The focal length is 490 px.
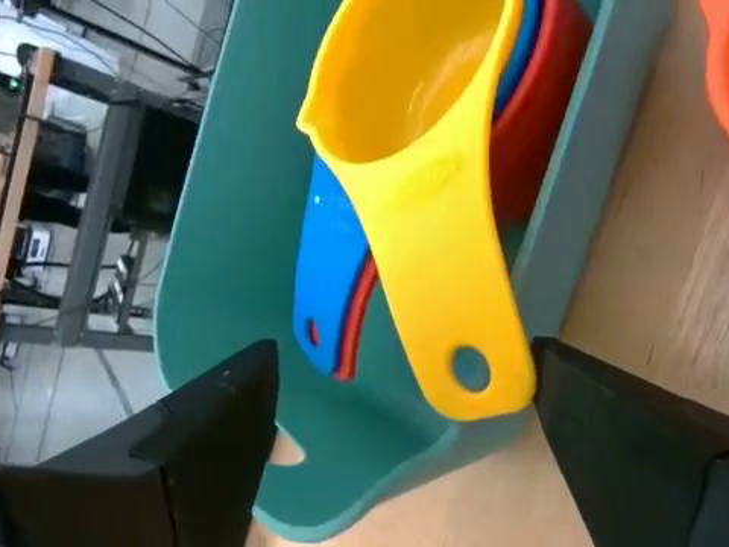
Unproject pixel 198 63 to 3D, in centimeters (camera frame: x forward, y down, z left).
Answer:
(253.1, -108.0, 85.5)

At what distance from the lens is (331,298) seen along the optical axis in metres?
0.159

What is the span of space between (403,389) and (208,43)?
8.862ft

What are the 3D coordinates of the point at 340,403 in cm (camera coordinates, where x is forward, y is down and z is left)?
(19.9, 5.3, 1.0)

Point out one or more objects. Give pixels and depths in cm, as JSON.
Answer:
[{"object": "yellow measuring cup", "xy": [412, 90], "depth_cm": 16.1}, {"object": "red cup", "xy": [564, 61], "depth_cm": 12.3}, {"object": "blue cup", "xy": [330, 289], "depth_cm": 16.0}]

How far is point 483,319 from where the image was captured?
0.107 metres

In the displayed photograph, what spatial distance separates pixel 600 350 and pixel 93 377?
3.652 m

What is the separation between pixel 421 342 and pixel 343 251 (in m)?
0.047

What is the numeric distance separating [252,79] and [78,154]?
3.147m

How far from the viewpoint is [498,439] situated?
5.33 inches

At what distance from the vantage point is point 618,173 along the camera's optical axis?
5.88 inches

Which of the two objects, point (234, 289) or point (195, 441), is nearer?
point (195, 441)

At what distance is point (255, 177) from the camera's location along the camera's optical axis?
0.703 feet

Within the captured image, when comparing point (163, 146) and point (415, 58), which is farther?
point (163, 146)

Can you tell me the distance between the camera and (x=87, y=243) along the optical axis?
2.067 meters

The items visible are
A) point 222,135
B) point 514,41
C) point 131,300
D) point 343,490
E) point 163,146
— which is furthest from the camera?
point 131,300

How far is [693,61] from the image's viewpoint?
0.139 metres

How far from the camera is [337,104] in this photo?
6.07 inches
